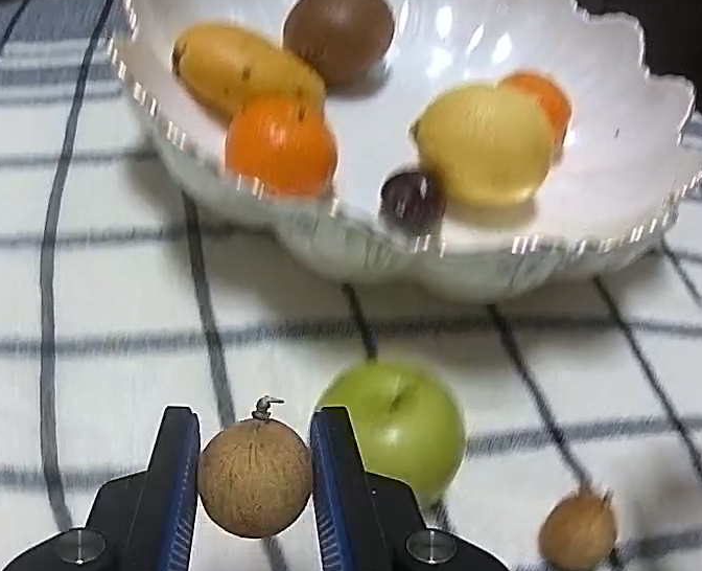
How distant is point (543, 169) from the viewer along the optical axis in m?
0.278

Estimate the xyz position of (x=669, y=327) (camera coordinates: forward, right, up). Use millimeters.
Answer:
(281, 154, -21)

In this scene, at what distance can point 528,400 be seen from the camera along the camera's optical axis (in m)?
0.244

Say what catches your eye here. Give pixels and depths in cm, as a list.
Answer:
- round tan longan (255, 479): 10.6 cm

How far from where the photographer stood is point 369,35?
31.3 cm

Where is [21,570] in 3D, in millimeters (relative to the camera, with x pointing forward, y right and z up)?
(64, -38, -35)

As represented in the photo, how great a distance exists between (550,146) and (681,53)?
1.886ft

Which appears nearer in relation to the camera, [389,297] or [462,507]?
[462,507]

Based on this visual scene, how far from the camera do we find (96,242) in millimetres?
254

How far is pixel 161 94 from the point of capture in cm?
26.3

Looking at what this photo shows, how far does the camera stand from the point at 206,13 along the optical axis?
31.6 centimetres

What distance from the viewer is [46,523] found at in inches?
6.94

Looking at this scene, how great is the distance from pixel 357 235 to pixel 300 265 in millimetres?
76

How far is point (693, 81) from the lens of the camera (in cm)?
68.1

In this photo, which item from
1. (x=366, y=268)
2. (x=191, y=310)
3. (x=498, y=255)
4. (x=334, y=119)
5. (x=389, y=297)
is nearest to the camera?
(x=498, y=255)

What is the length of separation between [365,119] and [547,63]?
127mm

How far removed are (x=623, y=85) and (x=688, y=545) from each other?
0.241 meters

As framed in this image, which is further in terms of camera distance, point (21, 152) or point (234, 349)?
point (21, 152)
